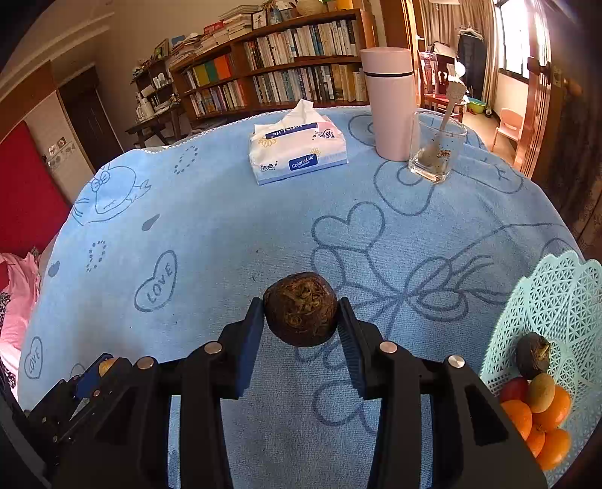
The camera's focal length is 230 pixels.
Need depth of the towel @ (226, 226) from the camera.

Roughly 258 millimetres

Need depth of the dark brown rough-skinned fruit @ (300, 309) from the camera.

Roughly 107 millimetres

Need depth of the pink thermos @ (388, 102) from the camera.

Roughly 227 millimetres

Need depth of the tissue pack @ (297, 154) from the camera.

Roughly 275 millimetres

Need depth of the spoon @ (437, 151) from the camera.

Roughly 222 millimetres

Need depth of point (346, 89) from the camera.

Roughly 979 millimetres

